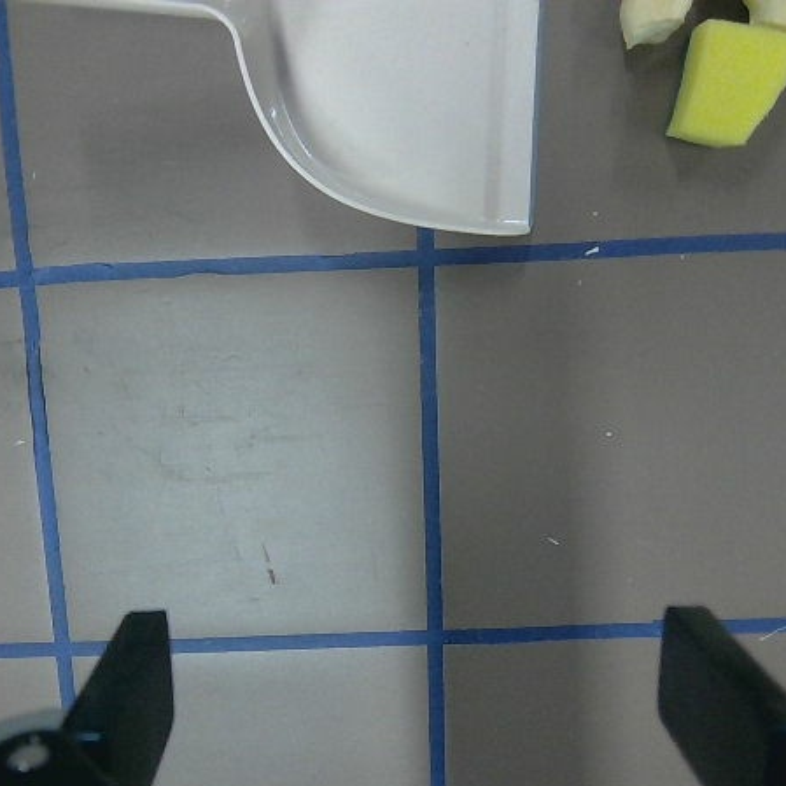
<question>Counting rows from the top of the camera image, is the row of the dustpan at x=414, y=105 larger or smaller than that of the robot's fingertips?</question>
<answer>smaller</answer>
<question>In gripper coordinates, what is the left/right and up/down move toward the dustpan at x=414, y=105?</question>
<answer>0.5 inches to the right and 5.9 inches up</answer>
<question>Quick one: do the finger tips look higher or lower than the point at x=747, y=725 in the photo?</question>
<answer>higher</answer>
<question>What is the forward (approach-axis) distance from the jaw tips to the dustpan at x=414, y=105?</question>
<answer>roughly 13.6 inches</answer>
